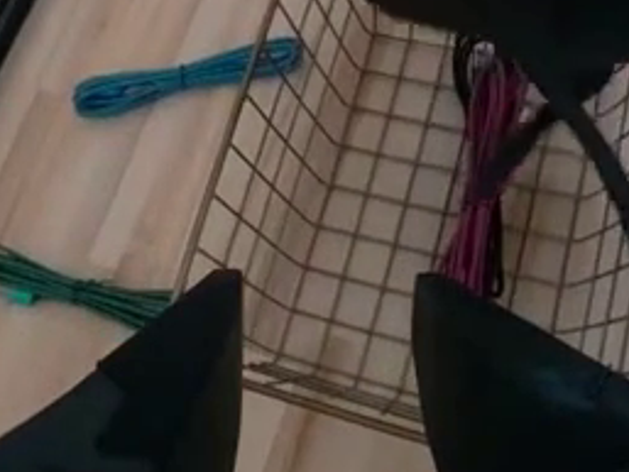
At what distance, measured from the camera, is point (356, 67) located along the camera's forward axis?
0.540 meters

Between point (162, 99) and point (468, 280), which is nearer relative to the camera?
point (468, 280)

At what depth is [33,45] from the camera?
58.3cm

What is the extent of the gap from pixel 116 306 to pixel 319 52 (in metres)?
0.222

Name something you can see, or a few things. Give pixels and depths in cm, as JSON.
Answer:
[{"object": "basket", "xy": [312, 223], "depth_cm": 51.4}]

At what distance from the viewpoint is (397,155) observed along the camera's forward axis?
20.56 inches

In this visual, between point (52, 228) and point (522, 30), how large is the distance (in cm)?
39.0

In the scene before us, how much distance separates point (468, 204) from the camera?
18.32 inches

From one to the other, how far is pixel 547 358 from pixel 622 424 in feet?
0.044

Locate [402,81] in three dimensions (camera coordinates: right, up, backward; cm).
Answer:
(5.9, 10.5, -53.5)

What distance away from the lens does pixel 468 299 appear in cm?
9.7

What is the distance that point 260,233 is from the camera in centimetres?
51.8

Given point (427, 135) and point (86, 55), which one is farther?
point (86, 55)

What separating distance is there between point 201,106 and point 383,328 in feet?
0.652

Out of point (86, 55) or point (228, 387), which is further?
point (86, 55)

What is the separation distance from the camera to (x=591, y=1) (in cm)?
26.1

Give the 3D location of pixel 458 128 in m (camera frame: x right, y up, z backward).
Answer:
(0.094, 0.071, -0.521)

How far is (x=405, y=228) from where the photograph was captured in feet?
1.666
